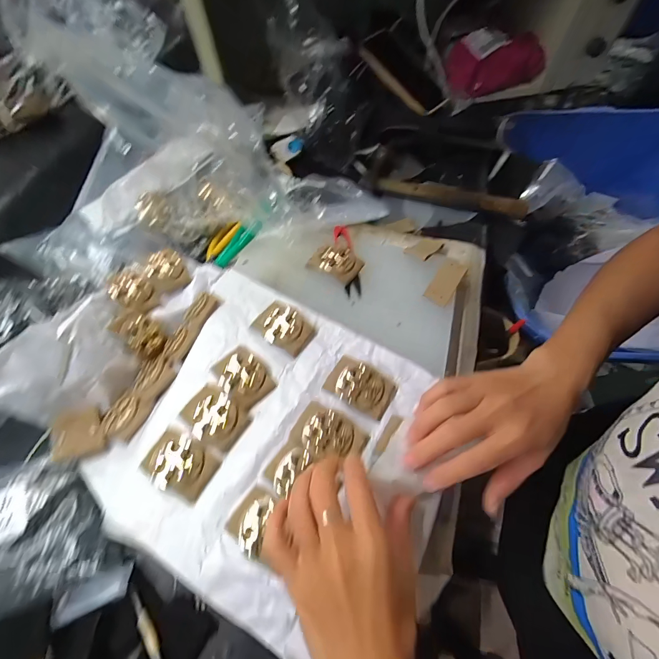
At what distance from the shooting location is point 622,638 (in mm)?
195

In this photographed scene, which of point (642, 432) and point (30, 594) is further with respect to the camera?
point (30, 594)

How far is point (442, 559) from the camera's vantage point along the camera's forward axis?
0.297 metres

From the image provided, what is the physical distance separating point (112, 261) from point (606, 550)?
1.785ft

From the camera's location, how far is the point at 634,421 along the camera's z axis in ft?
0.786

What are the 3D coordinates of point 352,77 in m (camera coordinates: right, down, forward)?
(0.037, -0.401, 0.559)

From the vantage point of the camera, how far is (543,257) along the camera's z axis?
27.96 inches

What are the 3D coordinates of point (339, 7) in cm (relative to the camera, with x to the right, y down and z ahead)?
(1.4, -45.9, 50.1)

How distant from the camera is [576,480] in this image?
0.899 feet

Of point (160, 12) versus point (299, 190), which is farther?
point (160, 12)

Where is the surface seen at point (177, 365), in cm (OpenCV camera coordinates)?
(-16.2, 3.8, 37.6)

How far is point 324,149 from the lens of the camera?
54.6 cm

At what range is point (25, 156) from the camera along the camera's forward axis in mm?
487

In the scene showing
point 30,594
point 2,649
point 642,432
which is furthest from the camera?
point 30,594

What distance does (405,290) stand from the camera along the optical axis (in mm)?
394

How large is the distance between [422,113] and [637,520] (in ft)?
1.939

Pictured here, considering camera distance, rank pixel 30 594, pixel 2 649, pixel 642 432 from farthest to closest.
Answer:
pixel 30 594, pixel 2 649, pixel 642 432

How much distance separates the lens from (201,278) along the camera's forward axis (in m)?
0.436

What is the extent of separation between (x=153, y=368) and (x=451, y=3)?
2.139 ft

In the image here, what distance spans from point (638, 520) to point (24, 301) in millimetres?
537

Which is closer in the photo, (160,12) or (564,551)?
(564,551)

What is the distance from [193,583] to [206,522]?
41 millimetres

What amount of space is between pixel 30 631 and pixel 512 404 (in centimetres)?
40.6
